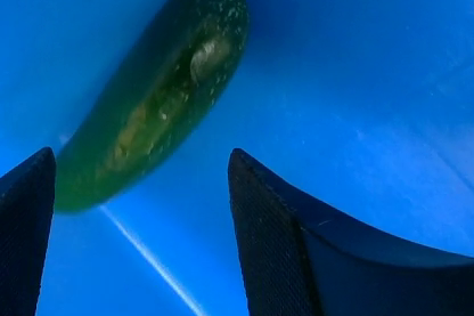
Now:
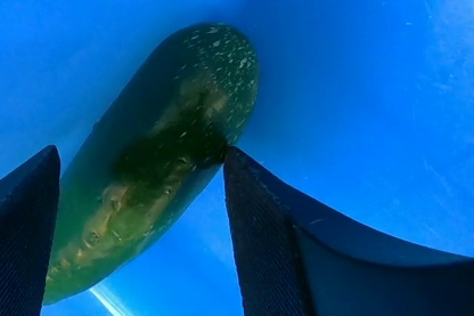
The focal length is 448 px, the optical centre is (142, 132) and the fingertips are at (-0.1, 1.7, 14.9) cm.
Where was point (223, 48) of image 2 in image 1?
out of view
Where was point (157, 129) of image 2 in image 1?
[165, 68]
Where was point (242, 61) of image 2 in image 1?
[230, 10]
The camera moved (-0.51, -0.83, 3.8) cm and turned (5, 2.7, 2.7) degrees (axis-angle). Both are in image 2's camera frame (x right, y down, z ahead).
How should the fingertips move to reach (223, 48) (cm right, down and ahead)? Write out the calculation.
Match in image 1: out of view, so can't triangulate
Depth ≈ 14.6 cm
Right of the camera = (x − centre x) × depth ÷ focal length = (223 − 142) × 14.6 ÷ 448 = 2.6 cm
Down from the camera = (y − centre y) × depth ÷ focal length = (48 − 132) × 14.6 ÷ 448 = -2.7 cm
From the fingertips = (right, down, depth) − fingertips = (2.6, -2.7, 14.6) − (-0.1, 1.7, 14.9) = (2.7, -4.4, -0.3) cm
Between the fingers? no
